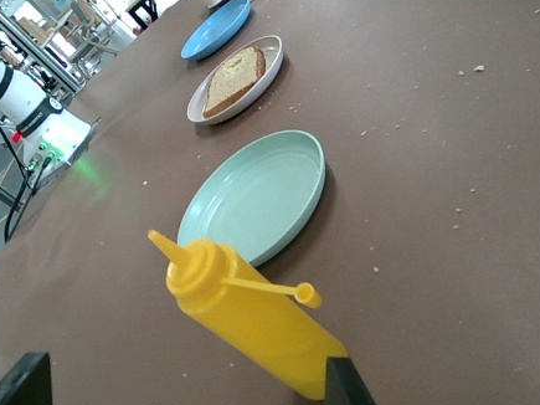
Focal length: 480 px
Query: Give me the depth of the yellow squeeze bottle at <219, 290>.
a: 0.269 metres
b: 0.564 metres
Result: a
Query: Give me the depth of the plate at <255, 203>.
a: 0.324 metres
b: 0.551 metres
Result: b
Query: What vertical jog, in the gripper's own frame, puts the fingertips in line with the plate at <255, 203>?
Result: up: 0.002 metres
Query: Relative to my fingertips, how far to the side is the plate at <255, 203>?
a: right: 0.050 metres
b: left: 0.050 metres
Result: a
